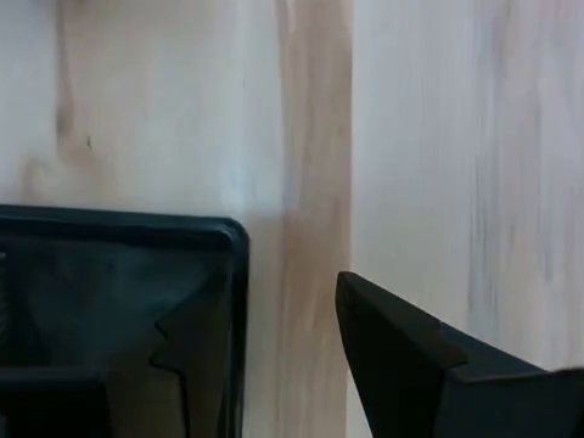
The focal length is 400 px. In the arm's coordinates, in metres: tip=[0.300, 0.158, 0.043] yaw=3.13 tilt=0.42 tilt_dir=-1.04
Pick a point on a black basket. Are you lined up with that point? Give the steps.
Black basket: pixel (0, 287)
Going straight down, the gripper lands at: (300, 270)
Error right in the picture ≈ -0.141 m
Error up in the picture ≈ -0.012 m
Picture right, in the arm's axes = (cos(yaw), sin(yaw)) = (cos(3.13), sin(3.13)) = (-1.000, 0.012)
Picture up, in the arm's axes = (-sin(yaw), cos(yaw)) = (-0.012, -1.000)
Move = error right × picture right + error up × picture up = -0.141 × (-1.000, 0.012) + (-0.012) × (-0.012, -1.000) = (0.141, 0.010) m
New position = tip + move = (0.300, 0.158) + (0.141, 0.010) = (0.441, 0.168) m
Length of the move = √(0.141² + 0.010²) = 0.141 m
Lined up (within 0.02 m)? 0.141 ≥ 0.02, so no
